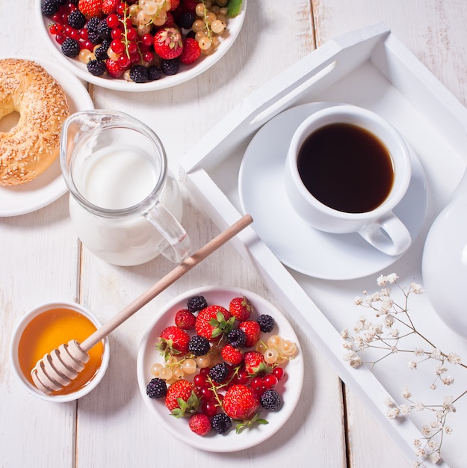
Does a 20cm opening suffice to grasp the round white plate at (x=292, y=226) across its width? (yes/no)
yes
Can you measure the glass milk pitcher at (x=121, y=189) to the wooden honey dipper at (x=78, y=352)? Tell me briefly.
Approximately 12.7cm.
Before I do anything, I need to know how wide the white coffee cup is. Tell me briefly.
9.2cm
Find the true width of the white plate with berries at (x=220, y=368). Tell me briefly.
Just about 12.5cm.
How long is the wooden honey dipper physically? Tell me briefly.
Probably 20.1cm.
